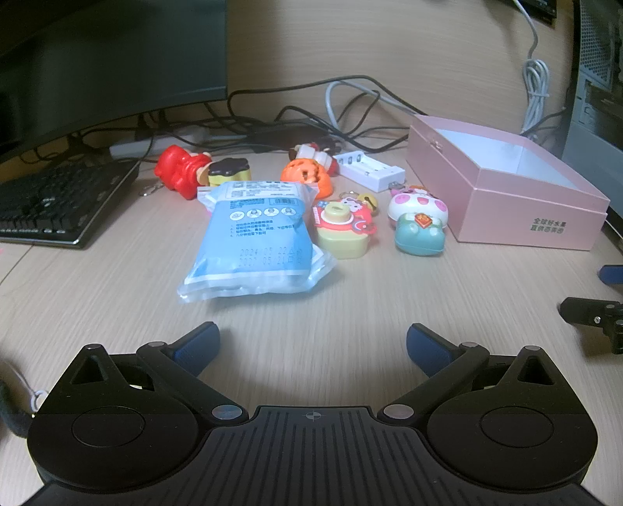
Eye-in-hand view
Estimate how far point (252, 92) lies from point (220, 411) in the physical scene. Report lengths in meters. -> 0.406 m
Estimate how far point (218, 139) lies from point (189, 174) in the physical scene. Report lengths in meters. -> 0.195 m
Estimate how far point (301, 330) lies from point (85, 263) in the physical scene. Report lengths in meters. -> 0.199 m
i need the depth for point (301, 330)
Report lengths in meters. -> 0.159 m
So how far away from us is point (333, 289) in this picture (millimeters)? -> 184 mm
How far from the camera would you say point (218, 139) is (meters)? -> 0.417 m
